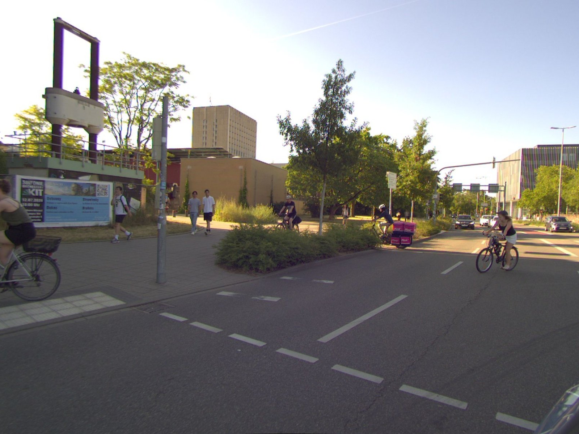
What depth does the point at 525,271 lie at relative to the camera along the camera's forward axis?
30.8ft

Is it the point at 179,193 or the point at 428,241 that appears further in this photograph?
the point at 179,193

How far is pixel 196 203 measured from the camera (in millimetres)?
15322

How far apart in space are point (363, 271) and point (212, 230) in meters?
9.56

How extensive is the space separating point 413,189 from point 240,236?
15269 mm

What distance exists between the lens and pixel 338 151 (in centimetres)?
1217

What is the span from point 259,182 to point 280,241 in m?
29.5

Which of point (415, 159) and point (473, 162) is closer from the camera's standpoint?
point (415, 159)

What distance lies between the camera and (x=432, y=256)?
12.3m

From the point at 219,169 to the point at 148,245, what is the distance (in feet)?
87.0

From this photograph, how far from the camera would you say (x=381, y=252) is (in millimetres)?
12941

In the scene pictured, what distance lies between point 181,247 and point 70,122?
14824 mm

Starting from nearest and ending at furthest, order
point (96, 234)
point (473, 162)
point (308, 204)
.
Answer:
point (96, 234)
point (473, 162)
point (308, 204)

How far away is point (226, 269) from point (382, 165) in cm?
2403

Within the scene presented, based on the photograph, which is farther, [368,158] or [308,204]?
[308,204]

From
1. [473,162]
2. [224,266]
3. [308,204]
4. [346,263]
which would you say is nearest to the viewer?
[224,266]

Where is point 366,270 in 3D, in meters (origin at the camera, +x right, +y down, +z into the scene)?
(1.93, 1.29, 8.97)

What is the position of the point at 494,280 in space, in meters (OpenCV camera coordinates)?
(4.54, 1.36, 7.98)

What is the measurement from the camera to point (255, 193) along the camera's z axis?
36904mm

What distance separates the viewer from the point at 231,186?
1440 inches

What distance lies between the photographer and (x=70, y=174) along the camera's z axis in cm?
1450

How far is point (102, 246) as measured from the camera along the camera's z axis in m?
10.4

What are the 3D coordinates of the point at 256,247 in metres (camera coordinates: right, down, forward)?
(-0.81, 0.71, 8.67)
